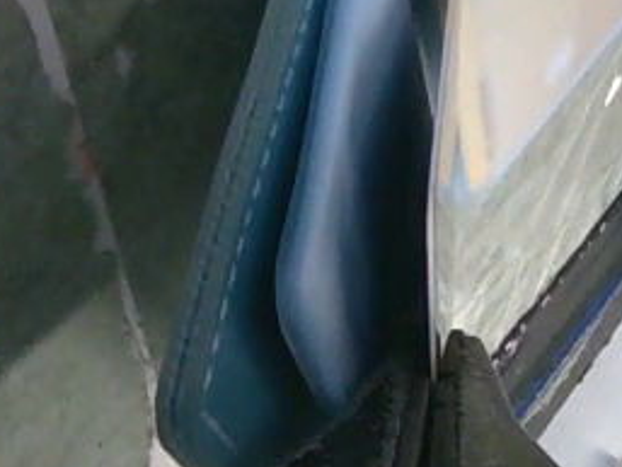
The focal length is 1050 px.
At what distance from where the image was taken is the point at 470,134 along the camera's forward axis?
175 millimetres

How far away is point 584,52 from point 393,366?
0.096 metres

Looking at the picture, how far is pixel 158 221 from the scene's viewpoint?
14.7 cm

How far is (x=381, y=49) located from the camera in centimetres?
12.4

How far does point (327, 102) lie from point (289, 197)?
1.1 cm

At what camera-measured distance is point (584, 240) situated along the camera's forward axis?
0.359 meters

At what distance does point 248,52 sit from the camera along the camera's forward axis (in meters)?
0.144

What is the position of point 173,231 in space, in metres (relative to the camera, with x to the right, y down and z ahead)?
(-0.018, 0.000, 0.151)

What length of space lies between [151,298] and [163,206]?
0.051ft

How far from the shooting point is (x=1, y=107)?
0.114 metres

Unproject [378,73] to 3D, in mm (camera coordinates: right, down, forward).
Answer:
(8, -19, 125)

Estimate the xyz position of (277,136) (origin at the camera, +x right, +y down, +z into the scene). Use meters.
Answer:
(-0.003, -0.010, 0.112)

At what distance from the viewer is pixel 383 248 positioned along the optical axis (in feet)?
0.423

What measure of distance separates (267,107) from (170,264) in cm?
4.9

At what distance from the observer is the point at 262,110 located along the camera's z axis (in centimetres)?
11.2

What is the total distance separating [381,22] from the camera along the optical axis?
124 millimetres
